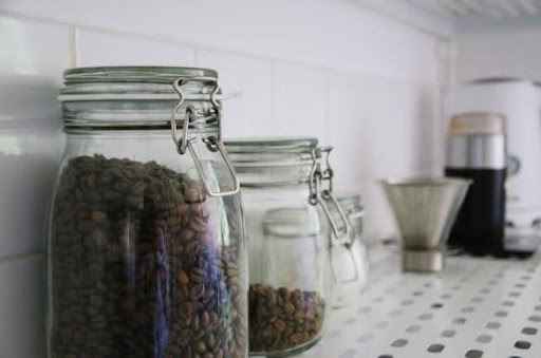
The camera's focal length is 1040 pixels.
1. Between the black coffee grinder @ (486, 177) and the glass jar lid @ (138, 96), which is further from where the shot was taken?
The black coffee grinder is the more distant one.
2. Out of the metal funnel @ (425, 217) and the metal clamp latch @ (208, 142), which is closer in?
Should be the metal clamp latch.
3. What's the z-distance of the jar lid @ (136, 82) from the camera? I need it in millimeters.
It's about 720 millimeters away.
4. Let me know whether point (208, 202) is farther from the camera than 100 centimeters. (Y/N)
N
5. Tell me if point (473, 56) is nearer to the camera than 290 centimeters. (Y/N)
Y
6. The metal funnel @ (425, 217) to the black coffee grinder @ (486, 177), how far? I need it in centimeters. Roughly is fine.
About 14 centimeters, straight-line.
